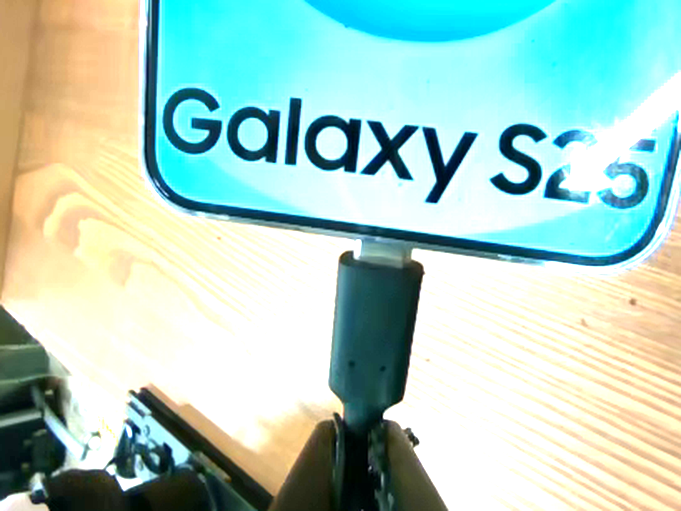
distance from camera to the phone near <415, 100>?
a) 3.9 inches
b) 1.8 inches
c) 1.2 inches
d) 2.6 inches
d

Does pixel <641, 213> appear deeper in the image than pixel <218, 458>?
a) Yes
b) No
b

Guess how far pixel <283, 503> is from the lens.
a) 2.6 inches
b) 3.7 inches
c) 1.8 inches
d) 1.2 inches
a

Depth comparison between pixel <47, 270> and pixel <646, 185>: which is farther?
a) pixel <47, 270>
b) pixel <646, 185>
a

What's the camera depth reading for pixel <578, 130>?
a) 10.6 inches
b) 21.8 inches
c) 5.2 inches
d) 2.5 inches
d

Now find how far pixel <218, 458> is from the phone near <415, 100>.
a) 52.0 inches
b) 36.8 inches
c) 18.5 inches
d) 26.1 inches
c

